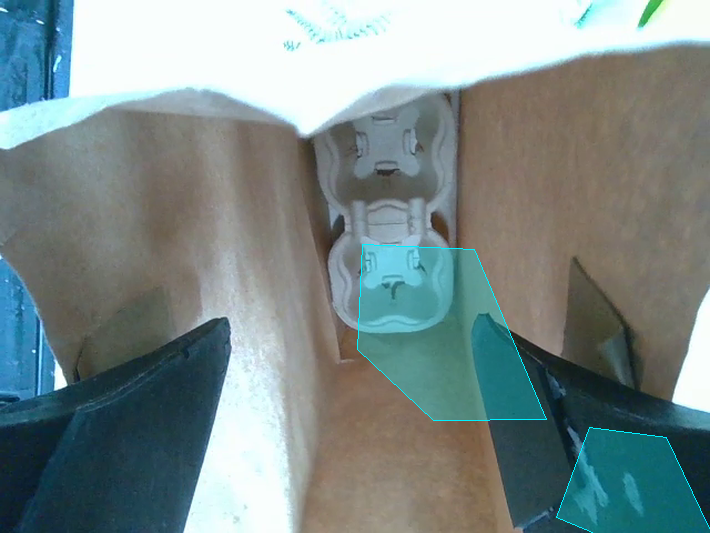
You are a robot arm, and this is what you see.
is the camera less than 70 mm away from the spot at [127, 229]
no
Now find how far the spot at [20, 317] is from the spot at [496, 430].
approx. 378 mm
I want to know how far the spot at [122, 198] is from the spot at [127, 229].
approx. 8 mm
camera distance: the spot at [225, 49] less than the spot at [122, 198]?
no
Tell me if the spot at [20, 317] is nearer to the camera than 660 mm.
yes
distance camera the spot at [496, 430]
approx. 126 mm
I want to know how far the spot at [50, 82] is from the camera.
approx. 291 mm
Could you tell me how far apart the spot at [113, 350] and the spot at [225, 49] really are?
approx. 280 mm
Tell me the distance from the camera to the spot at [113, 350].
approx. 106 mm
